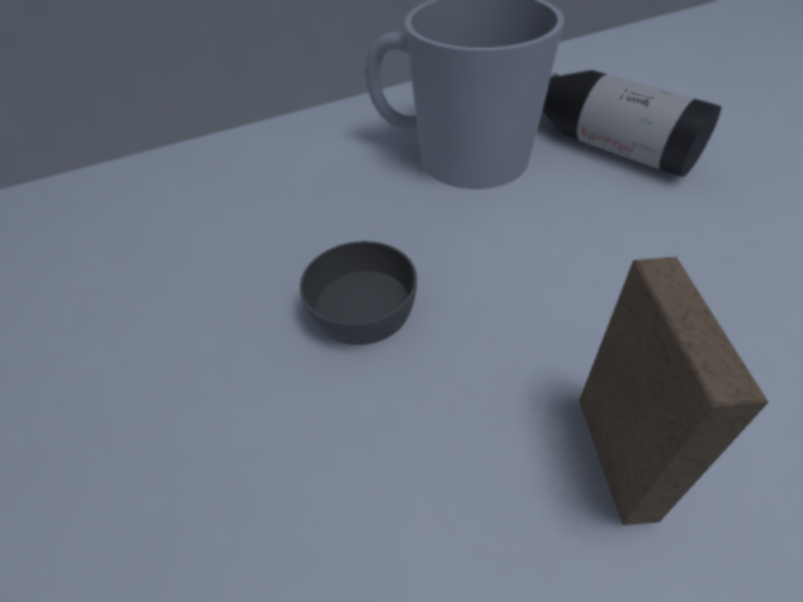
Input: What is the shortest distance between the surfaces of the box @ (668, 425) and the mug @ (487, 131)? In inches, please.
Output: 6
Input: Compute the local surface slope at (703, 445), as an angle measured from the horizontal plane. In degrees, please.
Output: 90
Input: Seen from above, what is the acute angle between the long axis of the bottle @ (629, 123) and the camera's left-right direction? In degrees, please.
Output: 43
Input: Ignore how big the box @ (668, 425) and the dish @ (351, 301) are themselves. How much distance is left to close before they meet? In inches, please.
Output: 4
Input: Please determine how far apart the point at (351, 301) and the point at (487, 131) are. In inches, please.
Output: 5
